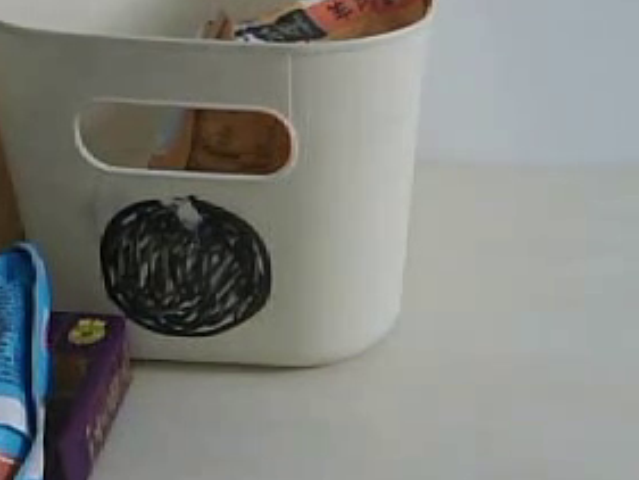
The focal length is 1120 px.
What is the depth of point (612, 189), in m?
0.637
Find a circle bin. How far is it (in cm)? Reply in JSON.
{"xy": [92, 7], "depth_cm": 54.4}
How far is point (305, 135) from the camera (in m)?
0.405
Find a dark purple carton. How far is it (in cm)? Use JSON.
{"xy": [87, 342], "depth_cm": 43.1}
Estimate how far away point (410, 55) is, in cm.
41.2
